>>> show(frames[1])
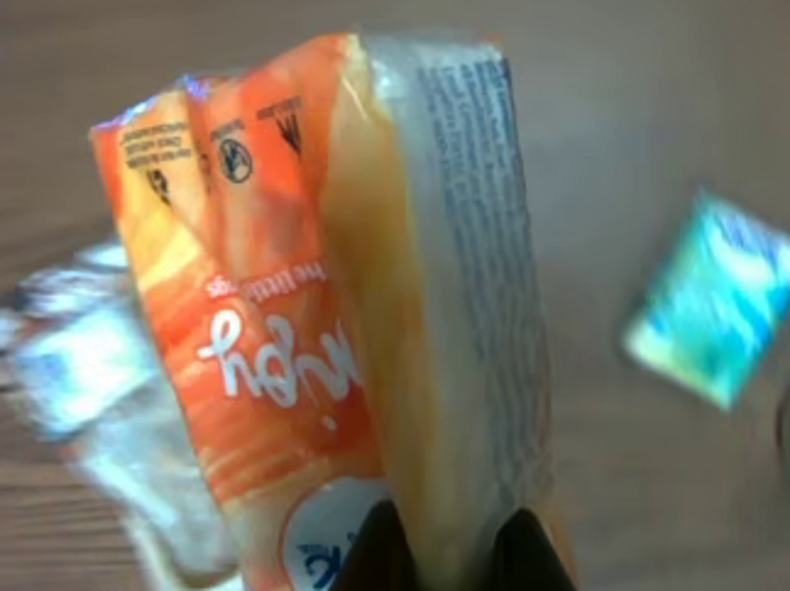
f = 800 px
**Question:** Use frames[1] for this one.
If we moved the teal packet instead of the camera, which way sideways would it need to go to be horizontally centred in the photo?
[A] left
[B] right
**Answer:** A

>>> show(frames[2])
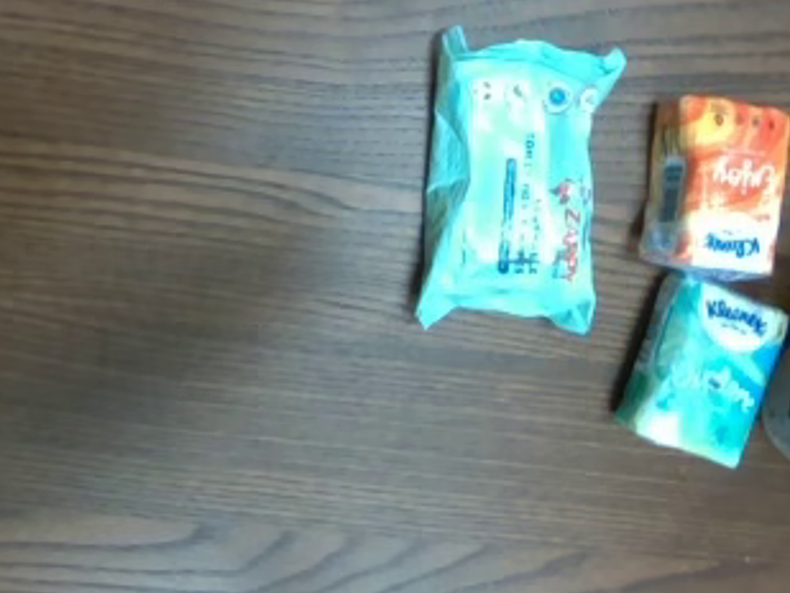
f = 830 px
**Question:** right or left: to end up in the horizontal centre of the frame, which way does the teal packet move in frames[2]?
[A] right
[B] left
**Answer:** B

